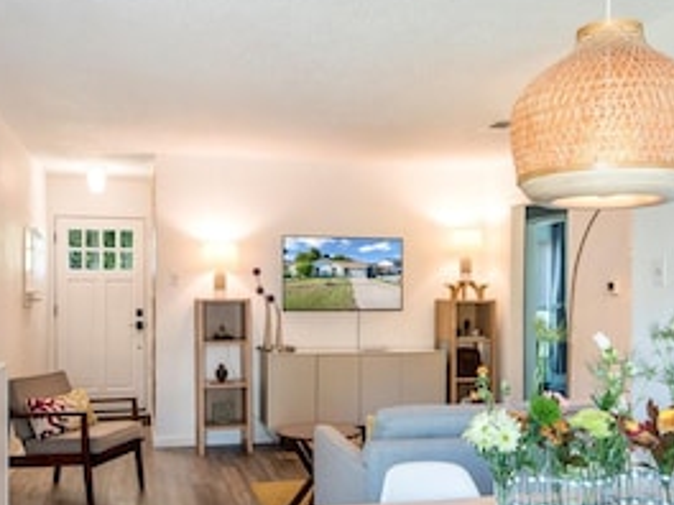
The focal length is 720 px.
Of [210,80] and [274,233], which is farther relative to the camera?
[274,233]

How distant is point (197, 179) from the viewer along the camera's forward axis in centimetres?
595

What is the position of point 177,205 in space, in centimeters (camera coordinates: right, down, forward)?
(-130, -37, 590)

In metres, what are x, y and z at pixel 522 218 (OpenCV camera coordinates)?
(1.55, -0.27, 6.11)

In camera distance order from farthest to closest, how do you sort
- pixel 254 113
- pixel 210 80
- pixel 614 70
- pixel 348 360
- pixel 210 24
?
pixel 348 360, pixel 254 113, pixel 210 80, pixel 210 24, pixel 614 70

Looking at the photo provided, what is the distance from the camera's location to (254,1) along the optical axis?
286cm

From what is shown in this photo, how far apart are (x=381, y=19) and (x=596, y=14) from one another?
0.86 meters

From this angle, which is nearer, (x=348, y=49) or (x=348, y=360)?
(x=348, y=49)

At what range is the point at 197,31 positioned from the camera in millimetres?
3182

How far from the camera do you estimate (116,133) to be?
519cm

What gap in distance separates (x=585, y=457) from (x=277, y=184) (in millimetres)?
4606

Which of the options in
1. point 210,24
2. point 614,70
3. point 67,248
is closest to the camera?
point 614,70

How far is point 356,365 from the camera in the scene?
5.75 meters

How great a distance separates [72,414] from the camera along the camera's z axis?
416 centimetres

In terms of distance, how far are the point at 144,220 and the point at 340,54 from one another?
14.3 ft

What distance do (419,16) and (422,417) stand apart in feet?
5.41

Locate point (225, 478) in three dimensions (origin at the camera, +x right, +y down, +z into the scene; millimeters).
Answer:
(-771, 1570, 4895)

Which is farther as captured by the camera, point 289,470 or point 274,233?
point 274,233

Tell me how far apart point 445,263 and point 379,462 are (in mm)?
3850

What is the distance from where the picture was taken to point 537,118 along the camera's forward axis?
1570 millimetres

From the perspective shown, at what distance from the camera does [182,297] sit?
5920 millimetres

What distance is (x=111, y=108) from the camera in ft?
14.8

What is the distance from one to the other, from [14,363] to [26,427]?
1.11 m
